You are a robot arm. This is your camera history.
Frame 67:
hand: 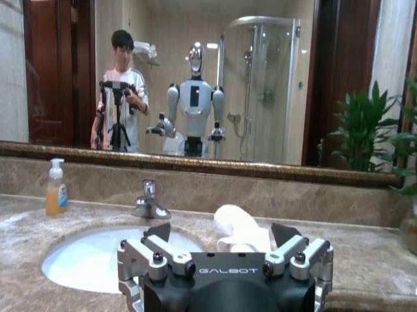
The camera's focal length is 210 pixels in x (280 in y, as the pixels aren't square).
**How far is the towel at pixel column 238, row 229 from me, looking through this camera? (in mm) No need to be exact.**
594 mm from the camera.

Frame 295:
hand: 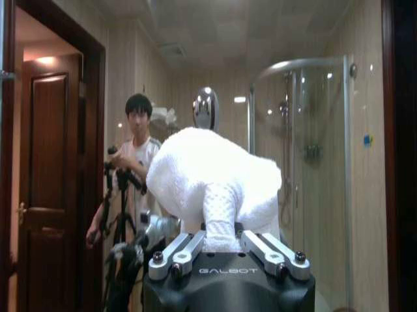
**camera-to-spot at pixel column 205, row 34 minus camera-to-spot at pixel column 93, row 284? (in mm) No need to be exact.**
My estimate is 442 mm.

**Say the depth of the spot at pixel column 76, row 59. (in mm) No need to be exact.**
It's about 1816 mm away.

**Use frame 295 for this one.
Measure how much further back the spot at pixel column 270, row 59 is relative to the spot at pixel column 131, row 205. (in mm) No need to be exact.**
1075 mm.

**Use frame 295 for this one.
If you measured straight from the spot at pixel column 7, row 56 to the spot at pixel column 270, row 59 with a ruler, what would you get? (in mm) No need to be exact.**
About 2393 mm apart.

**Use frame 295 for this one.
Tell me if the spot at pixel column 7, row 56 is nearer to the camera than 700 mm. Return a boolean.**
false

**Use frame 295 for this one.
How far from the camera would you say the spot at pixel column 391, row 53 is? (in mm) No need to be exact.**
I'd say 1336 mm.

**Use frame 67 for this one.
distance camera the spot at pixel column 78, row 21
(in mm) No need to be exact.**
The spot at pixel column 78, row 21 sits about 2051 mm away.

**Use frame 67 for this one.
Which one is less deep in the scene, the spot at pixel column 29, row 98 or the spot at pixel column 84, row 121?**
I'd say the spot at pixel column 29, row 98.

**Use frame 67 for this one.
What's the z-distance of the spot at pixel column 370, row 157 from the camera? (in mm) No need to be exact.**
Roughly 897 mm.

